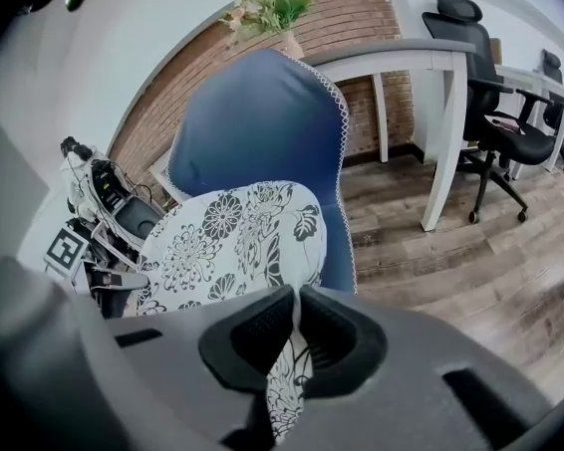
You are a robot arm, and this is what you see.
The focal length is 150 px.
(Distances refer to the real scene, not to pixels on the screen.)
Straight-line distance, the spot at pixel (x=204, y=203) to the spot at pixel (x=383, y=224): 1007 millimeters.
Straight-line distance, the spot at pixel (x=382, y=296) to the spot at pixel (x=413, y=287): 172 millimeters.
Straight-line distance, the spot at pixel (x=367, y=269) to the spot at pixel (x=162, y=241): 897 millimeters.
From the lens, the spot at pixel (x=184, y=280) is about 242 millimeters away.
